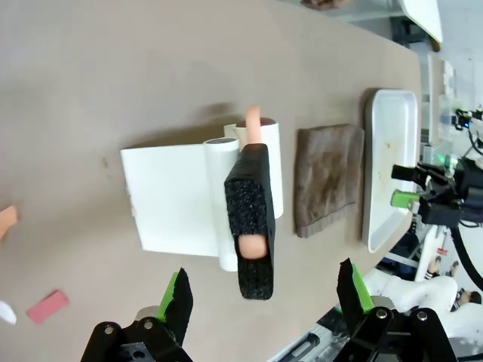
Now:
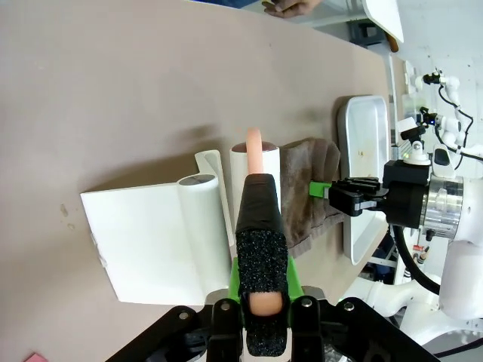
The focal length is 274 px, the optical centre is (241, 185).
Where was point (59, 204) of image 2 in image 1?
[102, 158]
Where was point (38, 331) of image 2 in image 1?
[66, 269]
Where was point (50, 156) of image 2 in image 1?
[98, 117]
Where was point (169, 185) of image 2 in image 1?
[197, 145]
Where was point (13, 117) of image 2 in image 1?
[67, 82]
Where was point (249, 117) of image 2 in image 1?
[276, 98]
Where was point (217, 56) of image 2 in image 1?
[250, 42]
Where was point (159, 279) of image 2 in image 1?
[181, 229]
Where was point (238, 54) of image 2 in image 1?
[270, 41]
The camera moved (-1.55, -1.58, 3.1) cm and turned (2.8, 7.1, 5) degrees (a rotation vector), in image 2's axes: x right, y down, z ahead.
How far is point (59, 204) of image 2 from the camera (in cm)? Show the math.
In image 1: (102, 158)
Lens distortion: too large to triangulate
Depth by eye ~ 17.5 cm
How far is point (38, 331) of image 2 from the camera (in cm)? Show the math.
In image 1: (66, 269)
Lens distortion: too large to triangulate
Depth by eye ~ 15.8 cm
